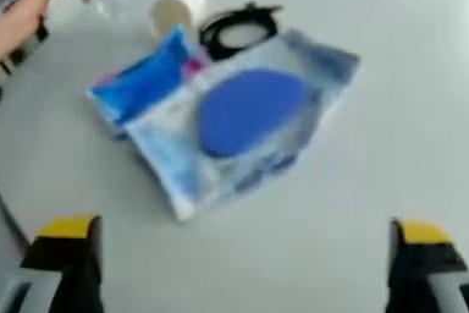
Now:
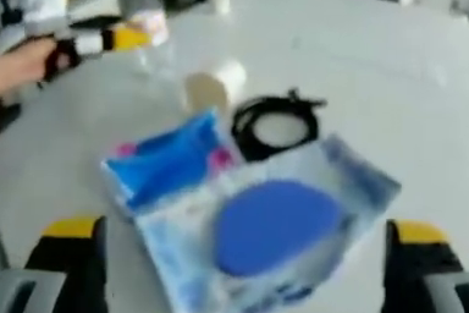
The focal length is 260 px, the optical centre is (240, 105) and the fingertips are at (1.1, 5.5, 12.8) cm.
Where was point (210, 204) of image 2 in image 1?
[189, 101]
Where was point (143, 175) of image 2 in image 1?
[126, 95]
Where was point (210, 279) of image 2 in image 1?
[200, 163]
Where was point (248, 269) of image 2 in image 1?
[233, 150]
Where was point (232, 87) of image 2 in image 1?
[193, 8]
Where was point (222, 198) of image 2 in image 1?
[199, 95]
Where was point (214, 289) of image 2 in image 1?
[205, 170]
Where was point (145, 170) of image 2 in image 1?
[128, 90]
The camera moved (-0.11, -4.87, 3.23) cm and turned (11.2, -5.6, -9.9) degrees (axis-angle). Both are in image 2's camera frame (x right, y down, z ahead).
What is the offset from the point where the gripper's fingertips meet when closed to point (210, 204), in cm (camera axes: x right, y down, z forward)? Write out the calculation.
In image 1: (189, 101)
Lens distortion: too large to triangulate
Depth by eye ≈ 21.5 cm
Right of the camera ≈ -2.6 cm
Down from the camera ≈ 8.6 cm
From the fingertips = (right, down, depth) − fingertips = (-2.6, 8.6, 21.5) − (1.1, 5.5, 12.8) = (-3.7, 3.1, 8.7) cm
Would closing now pinch that exact spot? no
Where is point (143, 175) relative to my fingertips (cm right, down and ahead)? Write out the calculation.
In image 1: (126, 95)
Lens distortion: too large to triangulate
Depth by eye ≈ 23.7 cm
Right of the camera ≈ -9.5 cm
Down from the camera ≈ 6.8 cm
From the fingertips = (right, down, depth) − fingertips = (-9.5, 6.8, 23.7) − (1.1, 5.5, 12.8) = (-10.6, 1.3, 10.9) cm
Would closing now pinch that exact spot? no
